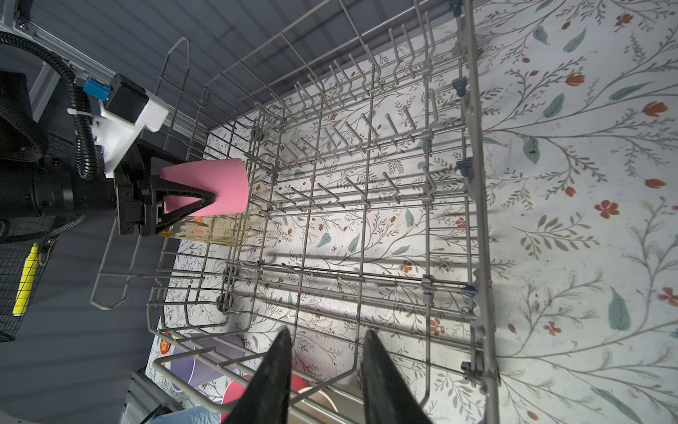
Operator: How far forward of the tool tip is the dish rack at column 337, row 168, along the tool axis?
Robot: I'd say 37.5 cm.
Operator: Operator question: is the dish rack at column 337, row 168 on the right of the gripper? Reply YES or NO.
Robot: YES
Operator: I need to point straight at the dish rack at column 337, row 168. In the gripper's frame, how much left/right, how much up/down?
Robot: Move the gripper 2.6 cm right and 5.7 cm down.
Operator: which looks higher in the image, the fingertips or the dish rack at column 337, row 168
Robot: The dish rack at column 337, row 168 is higher in the image.
